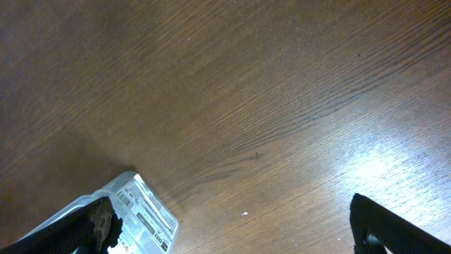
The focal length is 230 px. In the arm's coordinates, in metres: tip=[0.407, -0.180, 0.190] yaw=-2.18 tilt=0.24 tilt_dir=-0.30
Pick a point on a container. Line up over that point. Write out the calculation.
Container: pixel (148, 236)
Going straight down, the gripper lands at: (236, 122)
Offset right in the picture ≈ -0.093 m
Offset up in the picture ≈ -0.118 m
Picture right, in the arm's axes = (cos(yaw), sin(yaw)) = (cos(-2.18), sin(-2.18)) = (-0.572, -0.820)
Picture up, in the arm's axes = (-sin(yaw), cos(yaw)) = (0.820, -0.572)
Move = offset right × picture right + offset up × picture up = -0.093 × (-0.572, -0.820) + (-0.118) × (0.820, -0.572) = (-0.044, 0.144) m
Target = tip + move = (0.407, -0.180) + (-0.044, 0.144) = (0.363, -0.036) m
Distance to move = √((-0.044)² + 0.144²) = 0.151 m
Lined up before moving (within 0.02 m)? 0.151 ≥ 0.02, so no
